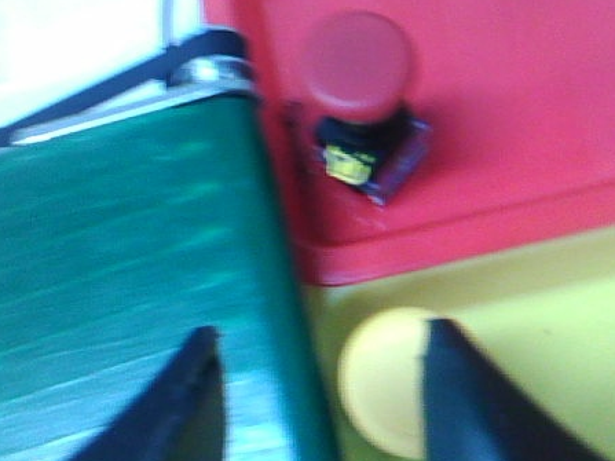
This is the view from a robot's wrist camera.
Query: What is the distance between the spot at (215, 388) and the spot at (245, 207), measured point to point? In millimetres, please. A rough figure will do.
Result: 115
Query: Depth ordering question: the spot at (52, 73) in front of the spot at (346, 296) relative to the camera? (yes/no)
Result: No
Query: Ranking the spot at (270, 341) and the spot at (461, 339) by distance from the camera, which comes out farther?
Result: spot at (270, 341)
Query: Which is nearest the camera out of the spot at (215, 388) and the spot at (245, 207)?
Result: spot at (215, 388)
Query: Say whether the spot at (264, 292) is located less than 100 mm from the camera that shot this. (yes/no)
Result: No
